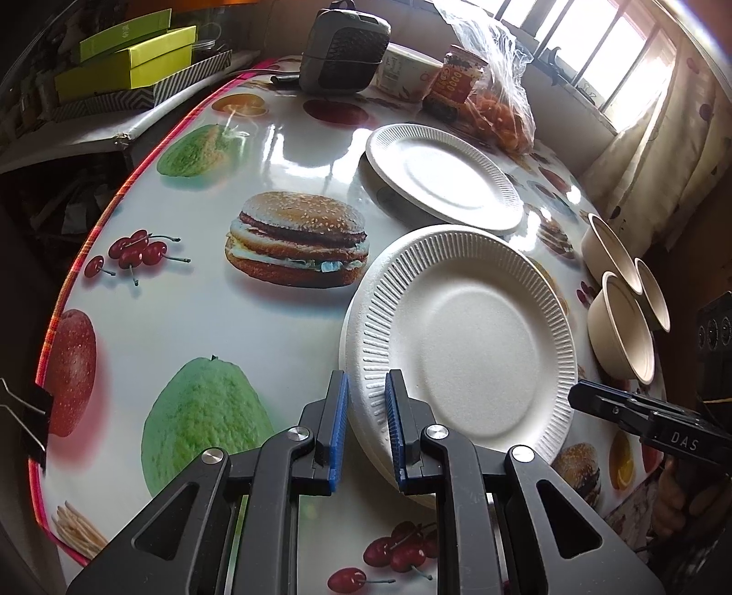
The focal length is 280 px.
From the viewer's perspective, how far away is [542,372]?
0.171m

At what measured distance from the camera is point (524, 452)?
0.064 metres

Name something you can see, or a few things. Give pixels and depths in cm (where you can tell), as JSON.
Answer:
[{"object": "binder clip", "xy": [28, 412]}, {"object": "black appliance", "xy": [343, 46]}, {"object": "red jar", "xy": [458, 83], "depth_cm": 31.1}, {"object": "white cup", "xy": [403, 76], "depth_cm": 33.7}, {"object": "white ribbed paper plate", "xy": [467, 339], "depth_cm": 16.4}]

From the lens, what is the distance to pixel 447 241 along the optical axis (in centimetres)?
17.0

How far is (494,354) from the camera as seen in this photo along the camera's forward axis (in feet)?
0.543

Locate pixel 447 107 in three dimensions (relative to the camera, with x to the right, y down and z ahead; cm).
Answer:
(13.3, -32.0, 35.3)

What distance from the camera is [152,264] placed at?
0.138m

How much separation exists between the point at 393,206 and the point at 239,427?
192mm

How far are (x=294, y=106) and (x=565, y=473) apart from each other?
45.4cm

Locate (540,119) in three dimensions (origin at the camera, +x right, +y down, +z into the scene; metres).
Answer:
(0.482, -0.515, 0.529)

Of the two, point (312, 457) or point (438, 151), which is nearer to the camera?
point (312, 457)

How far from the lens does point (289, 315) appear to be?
15.2 centimetres

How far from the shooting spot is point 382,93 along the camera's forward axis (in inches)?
14.56

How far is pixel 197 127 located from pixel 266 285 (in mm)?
212

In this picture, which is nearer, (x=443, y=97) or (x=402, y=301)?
(x=402, y=301)

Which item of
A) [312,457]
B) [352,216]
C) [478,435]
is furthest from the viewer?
[352,216]

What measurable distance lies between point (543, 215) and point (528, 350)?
244mm

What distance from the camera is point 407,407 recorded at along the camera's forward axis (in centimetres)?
9.4
